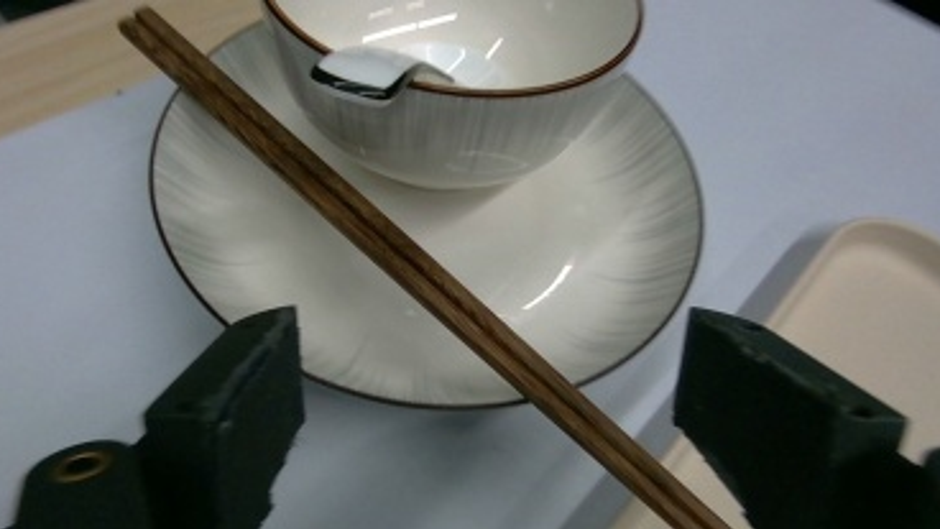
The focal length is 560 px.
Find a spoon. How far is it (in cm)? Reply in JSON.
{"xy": [366, 70], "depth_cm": 11.2}
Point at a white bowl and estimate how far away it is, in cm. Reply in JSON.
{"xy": [476, 108], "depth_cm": 13.8}
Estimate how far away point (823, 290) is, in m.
0.215
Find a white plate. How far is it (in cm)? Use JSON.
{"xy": [616, 241], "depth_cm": 20.1}
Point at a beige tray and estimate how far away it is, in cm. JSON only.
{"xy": [897, 279], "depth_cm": 22.4}
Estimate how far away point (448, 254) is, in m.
0.199
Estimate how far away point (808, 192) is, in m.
0.248
